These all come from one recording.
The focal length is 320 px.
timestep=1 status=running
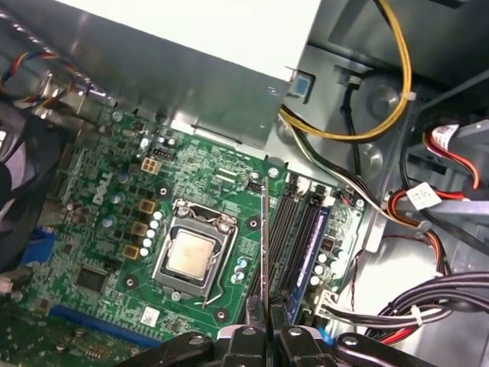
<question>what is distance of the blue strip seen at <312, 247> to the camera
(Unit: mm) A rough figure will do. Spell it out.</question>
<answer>two hundred twenty-three millimetres</answer>
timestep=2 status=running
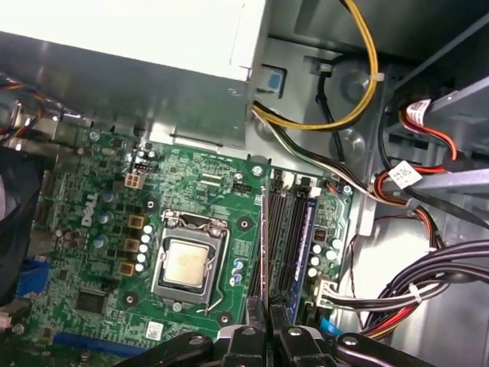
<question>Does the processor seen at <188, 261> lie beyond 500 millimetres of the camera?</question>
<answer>no</answer>
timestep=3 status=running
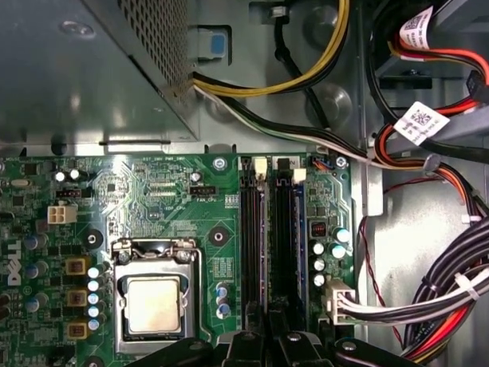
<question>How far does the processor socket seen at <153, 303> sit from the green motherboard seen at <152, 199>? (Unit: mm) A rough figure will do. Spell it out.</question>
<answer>sixty-one millimetres</answer>
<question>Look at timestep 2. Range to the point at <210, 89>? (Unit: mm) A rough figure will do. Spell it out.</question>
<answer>one hundred twenty-six millimetres</answer>
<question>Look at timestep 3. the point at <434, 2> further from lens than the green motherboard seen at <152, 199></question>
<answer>no</answer>
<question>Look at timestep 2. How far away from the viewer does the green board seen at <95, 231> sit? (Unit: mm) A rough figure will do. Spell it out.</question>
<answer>two hundred forty-seven millimetres</answer>
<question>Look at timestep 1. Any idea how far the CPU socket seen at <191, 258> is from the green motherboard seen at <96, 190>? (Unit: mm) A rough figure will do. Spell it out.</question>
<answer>ninety-three millimetres</answer>
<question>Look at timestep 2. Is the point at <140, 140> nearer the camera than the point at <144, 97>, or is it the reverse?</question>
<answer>the point at <144, 97></answer>
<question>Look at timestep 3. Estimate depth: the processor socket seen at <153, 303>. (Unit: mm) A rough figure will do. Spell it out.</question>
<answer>one hundred eighty-one millimetres</answer>
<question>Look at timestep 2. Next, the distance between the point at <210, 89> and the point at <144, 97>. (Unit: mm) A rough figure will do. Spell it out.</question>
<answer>fifty-three millimetres</answer>
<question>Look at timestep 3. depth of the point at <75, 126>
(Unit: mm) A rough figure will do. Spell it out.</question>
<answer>one hundred fifty-one millimetres</answer>
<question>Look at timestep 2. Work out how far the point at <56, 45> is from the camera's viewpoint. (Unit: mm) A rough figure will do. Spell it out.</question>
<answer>one hundred fourteen millimetres</answer>
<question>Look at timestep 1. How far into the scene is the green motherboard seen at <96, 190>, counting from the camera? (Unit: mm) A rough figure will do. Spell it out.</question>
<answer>two hundred fifty millimetres</answer>
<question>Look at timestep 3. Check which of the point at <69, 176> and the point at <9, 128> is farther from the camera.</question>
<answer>the point at <69, 176></answer>
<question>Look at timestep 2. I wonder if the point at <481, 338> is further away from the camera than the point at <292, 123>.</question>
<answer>yes</answer>
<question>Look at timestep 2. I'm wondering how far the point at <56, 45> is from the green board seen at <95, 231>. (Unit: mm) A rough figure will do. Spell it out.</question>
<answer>one hundred sixty-seven millimetres</answer>
